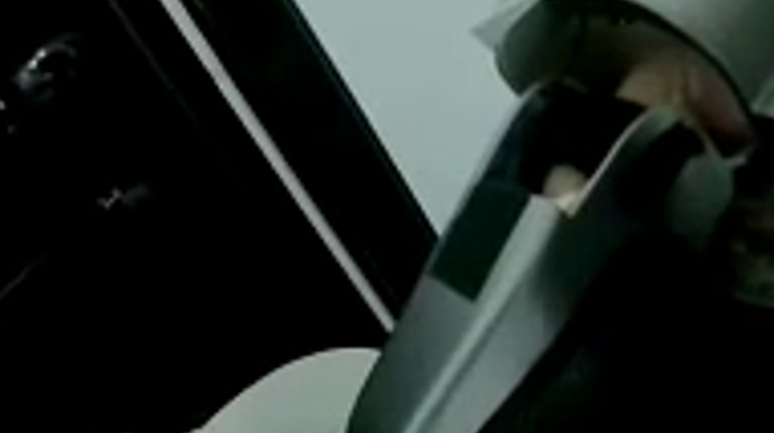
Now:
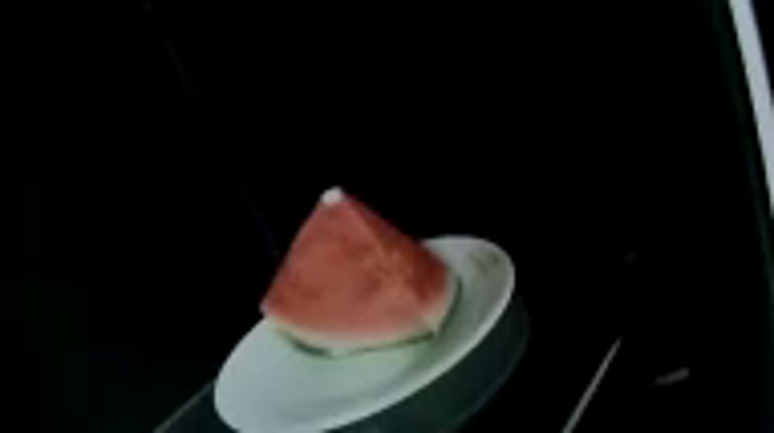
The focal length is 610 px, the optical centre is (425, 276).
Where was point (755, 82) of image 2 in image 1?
[367, 301]
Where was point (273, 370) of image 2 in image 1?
out of view
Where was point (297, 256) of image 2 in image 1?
out of view
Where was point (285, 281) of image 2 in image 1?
out of view
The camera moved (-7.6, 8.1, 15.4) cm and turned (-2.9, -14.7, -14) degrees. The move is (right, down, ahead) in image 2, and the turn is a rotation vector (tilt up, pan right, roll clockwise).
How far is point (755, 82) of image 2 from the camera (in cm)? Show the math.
Same point in image 1: (367, 301)
Lens distortion: too large to triangulate
Estimated depth ≈ 23.1 cm
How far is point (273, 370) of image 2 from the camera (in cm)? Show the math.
Same point in image 1: out of view, so can't triangulate
Estimated depth ≈ 27.4 cm
